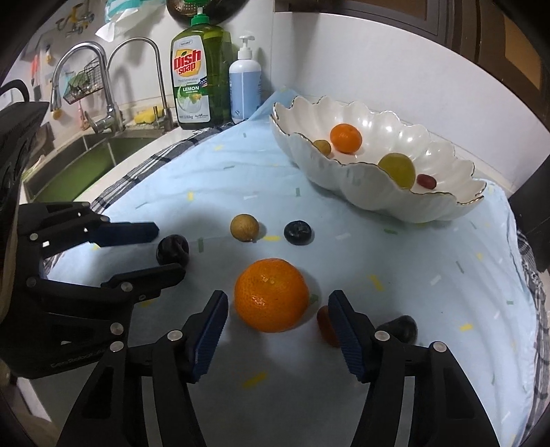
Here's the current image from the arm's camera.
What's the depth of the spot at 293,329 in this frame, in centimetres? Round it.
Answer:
13 centimetres.
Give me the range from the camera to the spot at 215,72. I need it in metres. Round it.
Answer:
0.28 metres.
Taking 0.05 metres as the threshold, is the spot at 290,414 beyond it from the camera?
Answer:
Yes.
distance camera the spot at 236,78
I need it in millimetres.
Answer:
300 millimetres.
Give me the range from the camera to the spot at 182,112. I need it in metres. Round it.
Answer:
0.34 metres.
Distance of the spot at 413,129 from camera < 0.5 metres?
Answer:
Yes.
